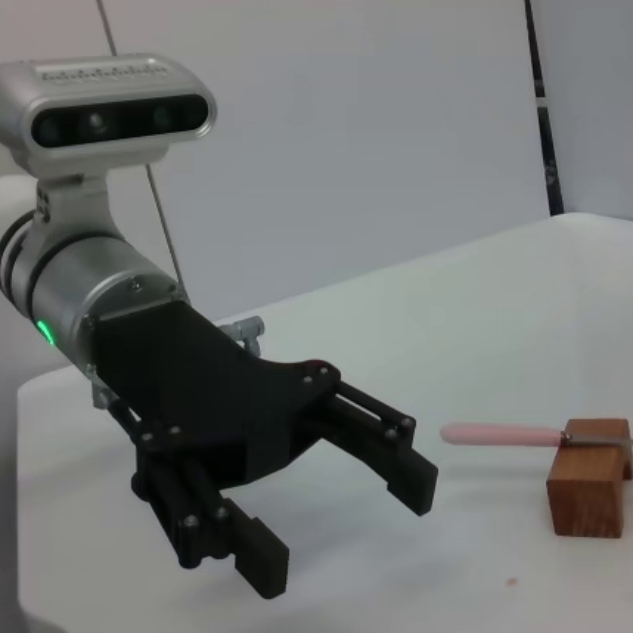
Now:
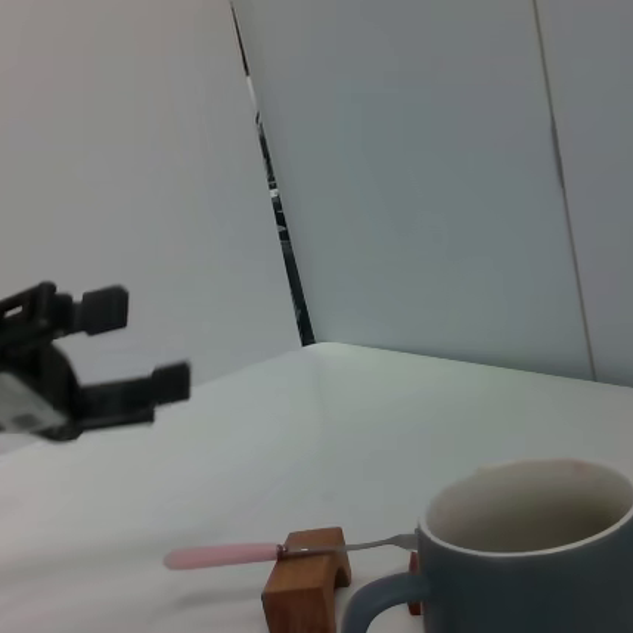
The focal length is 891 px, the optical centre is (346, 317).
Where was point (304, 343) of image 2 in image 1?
[553, 211]
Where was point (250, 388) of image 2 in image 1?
[498, 258]
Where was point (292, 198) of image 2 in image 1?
[553, 53]
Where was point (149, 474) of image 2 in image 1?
[404, 340]
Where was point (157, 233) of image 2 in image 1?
[409, 93]
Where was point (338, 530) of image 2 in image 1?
[624, 422]
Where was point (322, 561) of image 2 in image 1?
[610, 454]
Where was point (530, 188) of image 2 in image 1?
out of view
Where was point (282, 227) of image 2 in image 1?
[539, 86]
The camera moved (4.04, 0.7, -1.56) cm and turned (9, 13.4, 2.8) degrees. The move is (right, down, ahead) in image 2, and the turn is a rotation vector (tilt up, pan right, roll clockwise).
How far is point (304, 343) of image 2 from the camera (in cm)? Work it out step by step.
Match in image 1: (553, 211)
Lens distortion: small
Corrected for the turn = (553, 211) rotated by (-9, -13.4, -2.8) degrees = (338, 348)
Parallax in x = 338 − 304 = 34 px
Pixels from centre = 338 − 346 = -8 px
Depth = (focal length × move right − pixels from centre × move ahead) ÷ parallax = (891 × 4.04 − (-8) × (-1.56)) ÷ 34 = (3599.64 − 12.48) ÷ 34 = 3587.16 ÷ 34 = 105.5 cm
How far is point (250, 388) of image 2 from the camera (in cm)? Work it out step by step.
Match in image 1: (498, 258)
Lens distortion: small
Corrected for the turn = (498, 258) rotated by (-9, -13.4, -2.8) degrees = (288, 397)
Parallax in x = 288 − 250 = 38 px
Pixels from centre = 288 − 346 = -58 px
Depth = (focal length × move right − pixels from centre × move ahead) ÷ parallax = (891 × 4.04 − (-58) × (-1.56)) ÷ 38 = (3599.64 − 90.48) ÷ 38 = 3509.16 ÷ 38 = 92.3 cm
